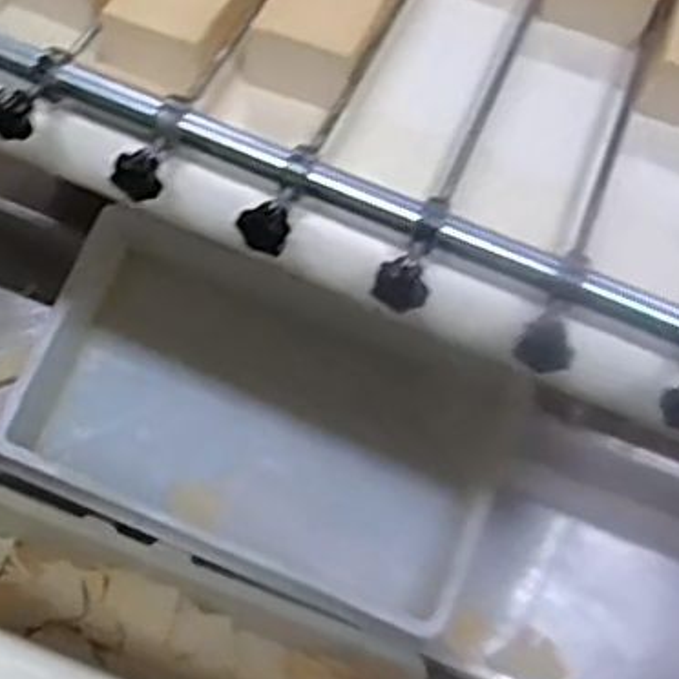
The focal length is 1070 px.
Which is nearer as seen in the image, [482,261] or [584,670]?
[482,261]

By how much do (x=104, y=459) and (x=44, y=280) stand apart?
1.089ft

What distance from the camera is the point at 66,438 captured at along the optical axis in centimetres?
159.9

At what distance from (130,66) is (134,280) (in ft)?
3.096

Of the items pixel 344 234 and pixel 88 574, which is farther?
pixel 88 574

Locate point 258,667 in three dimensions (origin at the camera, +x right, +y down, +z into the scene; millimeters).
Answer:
(-106, 416, 1370)

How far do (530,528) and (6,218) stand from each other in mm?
991

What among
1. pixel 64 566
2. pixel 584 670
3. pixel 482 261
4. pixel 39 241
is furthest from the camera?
pixel 39 241

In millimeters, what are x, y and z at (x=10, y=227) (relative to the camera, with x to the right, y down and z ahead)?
(-552, -188, 1739)

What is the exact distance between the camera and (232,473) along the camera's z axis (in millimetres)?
1677

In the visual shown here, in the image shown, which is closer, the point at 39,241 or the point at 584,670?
the point at 584,670

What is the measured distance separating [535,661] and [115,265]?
855 mm

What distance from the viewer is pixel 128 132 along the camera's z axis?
72.8 cm

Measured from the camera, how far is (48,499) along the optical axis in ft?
4.647

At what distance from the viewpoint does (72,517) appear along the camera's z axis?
4.646ft

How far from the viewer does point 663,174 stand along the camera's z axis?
31.47 inches

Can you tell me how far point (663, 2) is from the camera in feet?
2.752

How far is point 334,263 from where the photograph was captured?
737 mm

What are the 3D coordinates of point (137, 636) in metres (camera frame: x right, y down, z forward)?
(-0.262, 0.383, 1.374)

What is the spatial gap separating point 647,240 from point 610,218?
30 millimetres

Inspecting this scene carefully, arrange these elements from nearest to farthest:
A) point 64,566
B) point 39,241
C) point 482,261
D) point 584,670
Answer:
point 482,261
point 64,566
point 584,670
point 39,241

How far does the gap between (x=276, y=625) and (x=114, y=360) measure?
490mm

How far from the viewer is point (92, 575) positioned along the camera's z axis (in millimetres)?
1391
